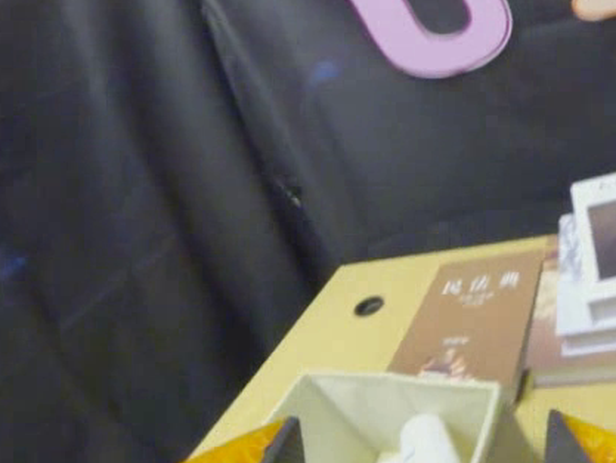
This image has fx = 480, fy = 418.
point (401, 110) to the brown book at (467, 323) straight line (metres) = 0.507
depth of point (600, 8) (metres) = 0.561
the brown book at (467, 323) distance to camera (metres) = 0.549
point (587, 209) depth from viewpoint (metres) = 0.523
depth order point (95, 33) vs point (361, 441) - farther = point (95, 33)
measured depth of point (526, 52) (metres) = 0.679
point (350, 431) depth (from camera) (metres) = 0.427
